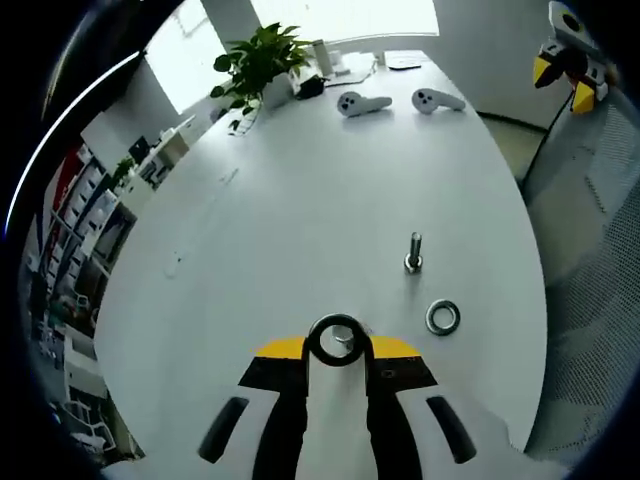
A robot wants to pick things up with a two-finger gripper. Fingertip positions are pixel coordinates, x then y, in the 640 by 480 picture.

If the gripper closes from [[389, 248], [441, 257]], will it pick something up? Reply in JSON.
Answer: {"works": true}

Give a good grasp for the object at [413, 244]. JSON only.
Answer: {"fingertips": [[399, 250], [430, 254]]}

